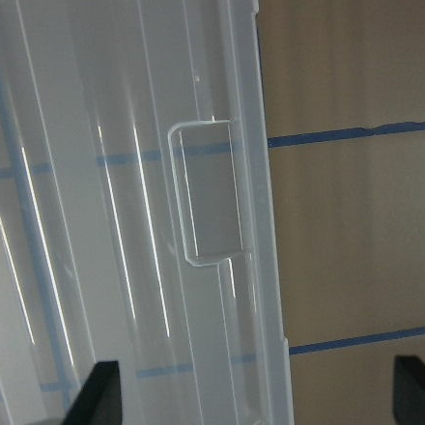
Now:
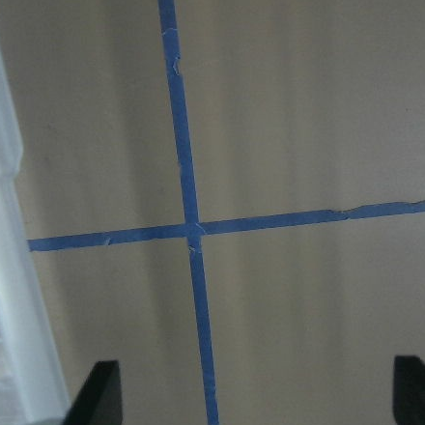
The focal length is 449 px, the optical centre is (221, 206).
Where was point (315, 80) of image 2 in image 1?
[349, 31]
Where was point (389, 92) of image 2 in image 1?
[401, 39]
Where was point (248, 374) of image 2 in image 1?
[301, 261]
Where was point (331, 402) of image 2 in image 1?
[363, 285]
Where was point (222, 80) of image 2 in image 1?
[286, 31]
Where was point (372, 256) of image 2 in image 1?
[391, 164]
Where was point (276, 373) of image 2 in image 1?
[322, 260]
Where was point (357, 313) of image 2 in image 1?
[382, 210]
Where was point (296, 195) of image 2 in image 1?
[336, 116]
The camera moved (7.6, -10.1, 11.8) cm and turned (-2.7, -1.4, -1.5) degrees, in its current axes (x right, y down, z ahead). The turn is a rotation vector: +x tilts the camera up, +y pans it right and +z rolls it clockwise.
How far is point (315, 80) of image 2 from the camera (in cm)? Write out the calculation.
Match in image 1: (349, 31)
Lens distortion: small
Corrected for the turn = (349, 31) rotated by (2.7, 1.4, 1.5) degrees = (369, 8)
Parallax in y = 8 - 80 = -72 px
Pixels from centre = 8 - 206 = -198 px
Depth = (focal length * move down - pixels from centre * move ahead) / parallax = (449 * (-10.1) - (-198) * 11.8) / (-72) = (-4534.9 - (-2336.4)) / (-72) = -2198.5 / (-72) = 30.5 cm
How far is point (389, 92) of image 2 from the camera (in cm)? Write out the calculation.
Match in image 1: (401, 39)
Lens distortion: small
Corrected for the turn = (401, 39) rotated by (2.7, 1.4, 1.5) degrees = (422, 18)
Parallax in y = 18 - 92 = -74 px
Pixels from centre = 18 - 206 = -188 px
Depth = (focal length * move down - pixels from centre * move ahead) / parallax = (449 * (-10.1) - (-188) * 11.8) / (-74) = (-4534.9 - (-2218.4)) / (-74) = -2316.5 / (-74) = 31.3 cm
